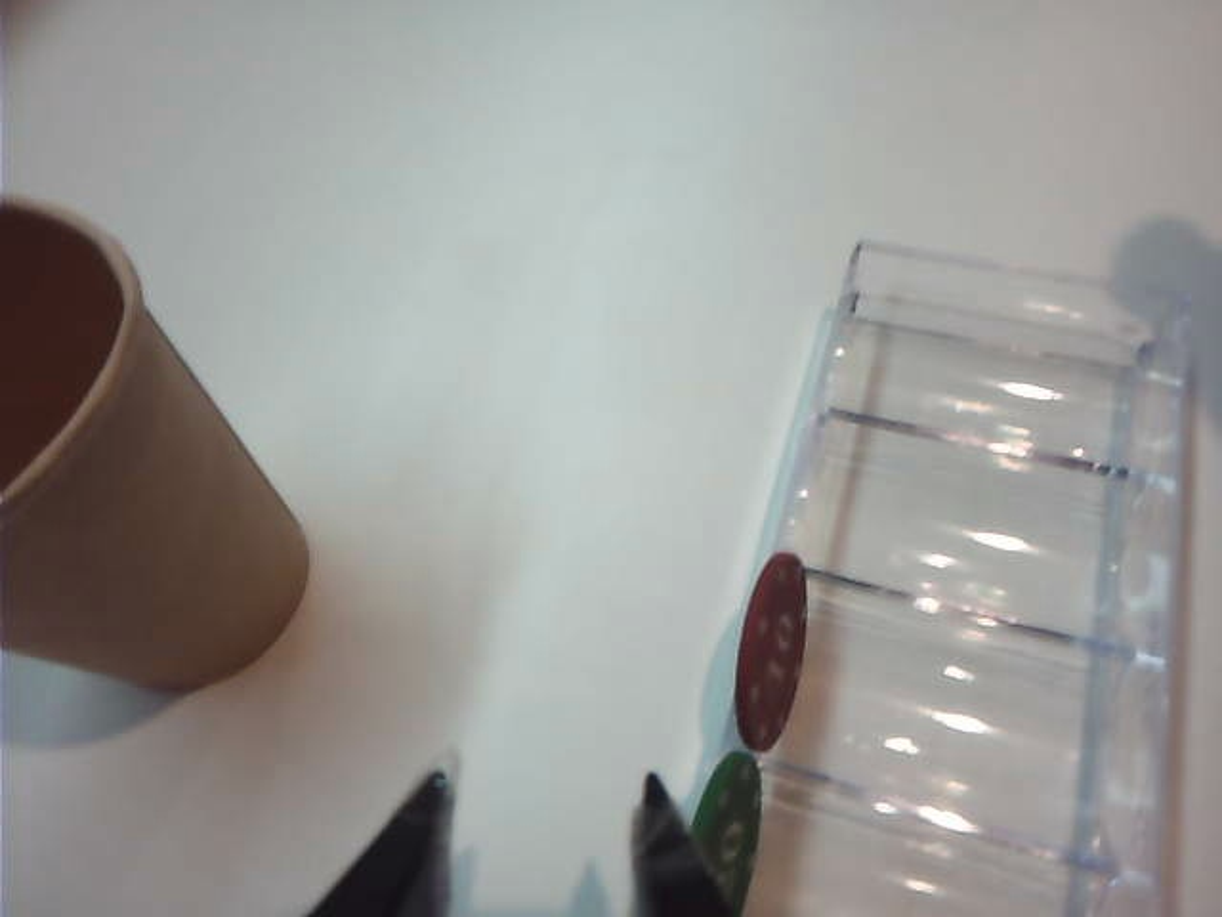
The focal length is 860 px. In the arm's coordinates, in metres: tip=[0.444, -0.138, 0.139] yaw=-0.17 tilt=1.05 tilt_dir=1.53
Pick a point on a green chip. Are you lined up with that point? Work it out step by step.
Green chip: at (726, 822)
Going straight down, the gripper lands at: (676, 885)
Gap right in the image ≈ 0.013 m
Gap up in the image ≈ 0.007 m
Image right, in the arm's axes = (cos(yaw), sin(yaw)) = (cos(-0.17), sin(-0.17)) = (0.986, -0.169)
Image up, in the arm's axes = (-sin(yaw), cos(yaw)) = (0.169, 0.986)
Move = gap right × image right + gap up × image up = 0.013 × (0.986, -0.169) + 0.007 × (0.169, 0.986) = (0.014, 0.005) m
Target = tip + move = (0.444, -0.138) + (0.014, 0.005) = (0.458, -0.133) m
Length of the move = √(0.014² + 0.005²) = 0.015 m
Lined up (within 0.02 m)? 0.015 < 0.02, so yes
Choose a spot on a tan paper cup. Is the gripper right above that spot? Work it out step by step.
Tan paper cup: at (134, 516)
Going straight down, the gripper lands at: (676, 885)
Gap right in the image ≈ -0.075 m
Gap up in the image ≈ 0.046 m
Image right, in the arm's axes = (cos(yaw), sin(yaw)) = (cos(-0.17), sin(-0.17)) = (0.986, -0.169)
Image up, in the arm's axes = (-sin(yaw), cos(yaw)) = (0.169, 0.986)
Move = gap right × image right + gap up × image up = -0.075 × (0.986, -0.169) + 0.046 × (0.169, 0.986) = (-0.066, 0.058) m
Target = tip + move = (0.444, -0.138) + (-0.066, 0.058) = (0.378, -0.080) m
Length of the move = √((-0.066)² + 0.058²) = 0.088 m
Lined up (within 0.02 m)? 0.088 ≥ 0.02, so no
